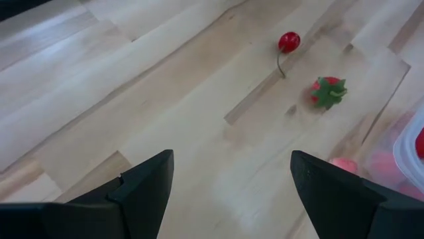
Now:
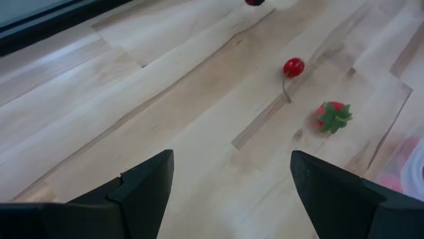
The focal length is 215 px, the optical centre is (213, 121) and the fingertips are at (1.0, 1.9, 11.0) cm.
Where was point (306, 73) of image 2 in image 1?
[302, 48]
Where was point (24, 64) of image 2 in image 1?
[5, 37]
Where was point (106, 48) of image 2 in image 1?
[94, 21]
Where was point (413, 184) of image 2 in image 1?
[406, 157]
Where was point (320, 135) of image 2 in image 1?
[314, 110]
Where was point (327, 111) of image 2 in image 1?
[322, 87]
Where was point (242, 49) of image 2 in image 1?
[235, 23]
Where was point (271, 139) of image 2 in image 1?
[264, 115]
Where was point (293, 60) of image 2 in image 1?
[289, 34]
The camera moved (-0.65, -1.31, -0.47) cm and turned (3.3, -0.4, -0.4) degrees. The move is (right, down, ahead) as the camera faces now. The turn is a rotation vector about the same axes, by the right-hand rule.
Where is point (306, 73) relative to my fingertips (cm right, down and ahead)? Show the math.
Same point in image 1: (302, 48)
Lens distortion: small
Without the rotation = (302, 48) rotated by (-3.3, 0.4, 0.4) degrees = (303, 62)
Shift in y = 62 − 73 = -11 px
Pixels from centre = 62 − 121 = -59 px
Depth = (focal length × move down − pixels from centre × move ahead) ÷ shift = (215 × (-1.31) − (-59) × (-0.47)) ÷ (-11) = (-281.65 − 27.73) ÷ (-11) = -309.38 ÷ (-11) = 28.1 cm
Right of the camera = (x − centre x) × depth ÷ focal length = (306 − 213) × 28.1 ÷ 215 = 12.2 cm
Down from the camera = (y − centre y) × depth ÷ focal length = (73 − 121) × 28.1 ÷ 215 = -6.3 cm
Offset = (right, down, depth) − fingertips = (12.2, -6.3, 28.1) − (1.0, 1.9, 11.0) = (11.2, -8.2, 17.1) cm
Between the fingers? no
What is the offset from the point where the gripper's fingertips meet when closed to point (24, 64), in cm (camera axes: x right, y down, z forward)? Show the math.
Same point in image 1: (5, 37)
Lens distortion: small
Without the rotation = (5, 37) rotated by (-3.3, 0.4, 0.4) degrees = (13, 50)
Shift in y = 50 − 64 = -14 px
Pixels from centre = 50 − 121 = -71 px
Depth = (focal length × move down − pixels from centre × move ahead) ÷ shift = (215 × (-1.31) − (-71) × (-0.47)) ÷ (-14) = (-281.65 − 33.37) ÷ (-14) = -315.02 ÷ (-14) = 22.5 cm
Right of the camera ≈ -20.0 cm
Down from the camera ≈ -6.1 cm
Offset = (right, down, depth) − fingertips = (-20.0, -6.1, 22.5) − (1.0, 1.9, 11.0) = (-21.0, -8.0, 11.5) cm
Between the fingers? no
